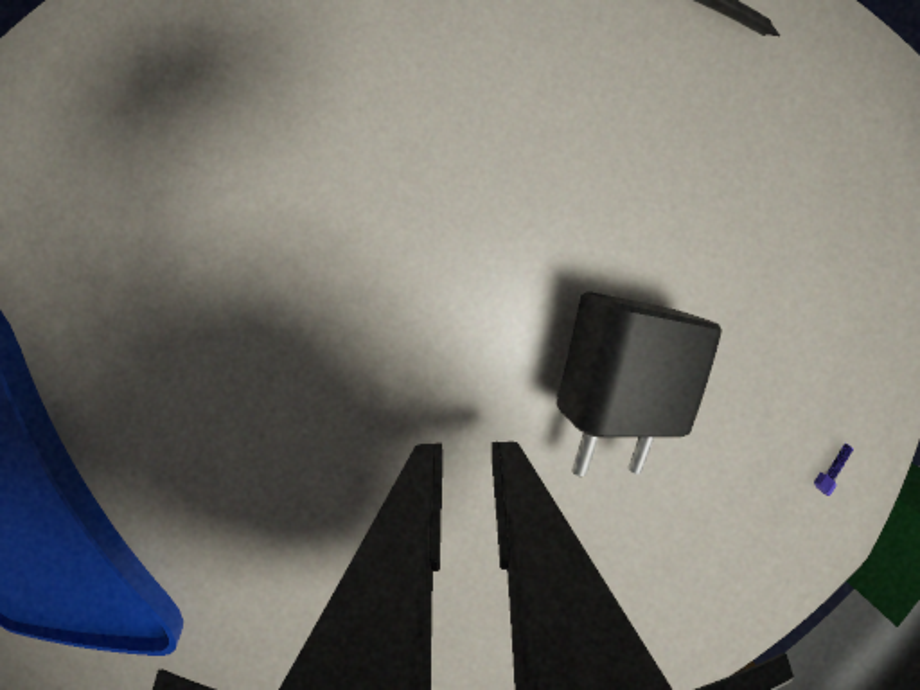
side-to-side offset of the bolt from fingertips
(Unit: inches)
Right 8.1 in
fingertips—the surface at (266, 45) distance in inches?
Around 4.3 in
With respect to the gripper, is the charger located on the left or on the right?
Right
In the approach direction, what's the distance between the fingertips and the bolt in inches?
Around 0.8 in
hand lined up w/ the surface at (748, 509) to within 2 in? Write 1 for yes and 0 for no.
0
